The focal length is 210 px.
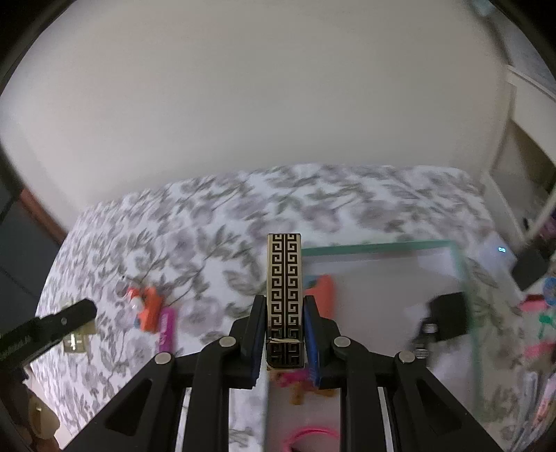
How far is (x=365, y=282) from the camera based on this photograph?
244 mm

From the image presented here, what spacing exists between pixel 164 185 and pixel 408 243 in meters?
0.54

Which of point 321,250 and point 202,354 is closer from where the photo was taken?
point 202,354

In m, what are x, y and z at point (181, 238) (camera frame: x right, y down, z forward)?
(-0.175, -0.012, 0.346)

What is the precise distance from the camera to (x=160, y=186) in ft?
1.58

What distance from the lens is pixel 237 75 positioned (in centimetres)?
28.6

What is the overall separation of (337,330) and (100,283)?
49.3 cm

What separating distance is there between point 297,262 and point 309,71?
0.34 meters

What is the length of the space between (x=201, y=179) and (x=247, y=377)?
461 mm

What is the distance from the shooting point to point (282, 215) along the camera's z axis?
33.5cm

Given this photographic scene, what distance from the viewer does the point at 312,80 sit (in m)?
0.28

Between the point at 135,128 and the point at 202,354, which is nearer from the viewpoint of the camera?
the point at 202,354

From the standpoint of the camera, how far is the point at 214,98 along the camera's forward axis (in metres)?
0.33

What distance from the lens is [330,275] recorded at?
0.26 meters

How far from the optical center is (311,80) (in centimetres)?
28.2

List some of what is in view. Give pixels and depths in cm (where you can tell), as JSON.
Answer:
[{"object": "orange packet", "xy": [151, 307], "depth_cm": 26.3}, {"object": "pink ring", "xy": [309, 438]}, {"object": "black adapter", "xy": [447, 316], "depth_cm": 16.9}, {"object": "plain wall", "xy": [243, 104], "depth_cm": 33.2}, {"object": "clear green-edged tray", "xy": [382, 247]}, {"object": "tall black-and-gold patterned box", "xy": [284, 296], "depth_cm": 11.6}]

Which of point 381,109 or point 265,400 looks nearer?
point 265,400

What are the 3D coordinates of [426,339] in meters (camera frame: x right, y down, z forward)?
(0.144, 0.094, 0.162)
